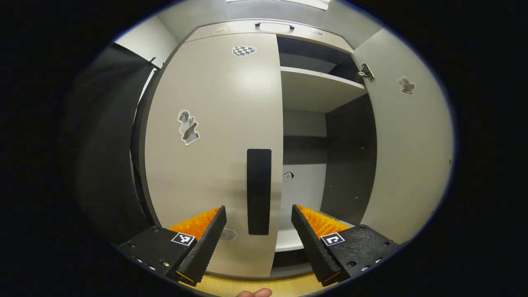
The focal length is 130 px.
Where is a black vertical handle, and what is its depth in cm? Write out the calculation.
Location: (258, 192)
Edges: (246, 191), (270, 192)
Size in pixels = sqrt((270 - 246)^2 + (192 - 191)^2) = 24 px
Physical size ≈ 2.9 cm
Distance from the camera = focal length * physical size / size in pixels = 130 * 2.9 / 24 = 15.7 cm
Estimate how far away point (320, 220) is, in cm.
10.1
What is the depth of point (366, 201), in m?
0.241
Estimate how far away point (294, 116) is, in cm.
47.5
